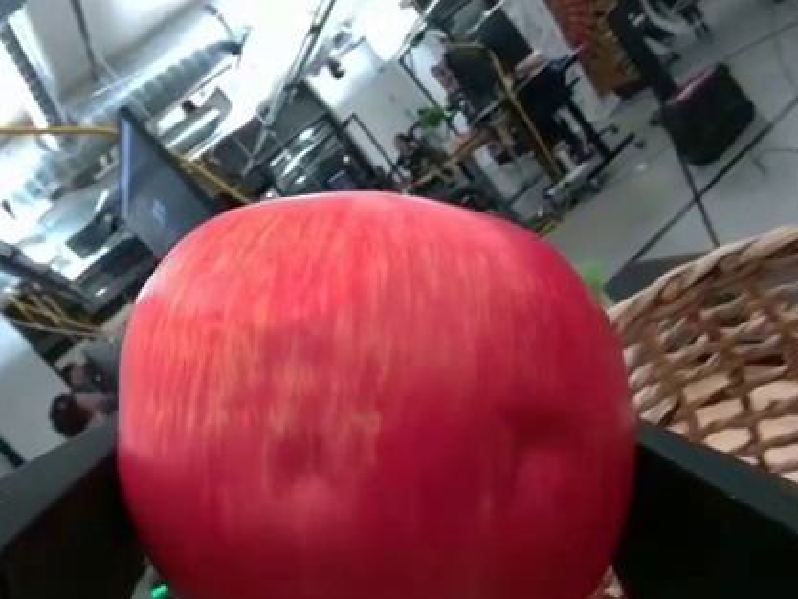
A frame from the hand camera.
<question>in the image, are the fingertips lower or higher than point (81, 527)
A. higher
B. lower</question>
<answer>A.</answer>
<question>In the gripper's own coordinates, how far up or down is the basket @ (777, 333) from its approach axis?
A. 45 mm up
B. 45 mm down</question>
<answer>B.</answer>
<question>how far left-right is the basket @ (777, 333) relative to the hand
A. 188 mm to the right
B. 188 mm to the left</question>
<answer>A.</answer>
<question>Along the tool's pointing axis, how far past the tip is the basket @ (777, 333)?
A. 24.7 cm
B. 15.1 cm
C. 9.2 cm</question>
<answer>B.</answer>
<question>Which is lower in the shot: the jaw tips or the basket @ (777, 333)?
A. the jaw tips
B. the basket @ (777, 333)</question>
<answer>A.</answer>
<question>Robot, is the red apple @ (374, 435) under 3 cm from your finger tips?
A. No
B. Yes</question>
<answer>A.</answer>
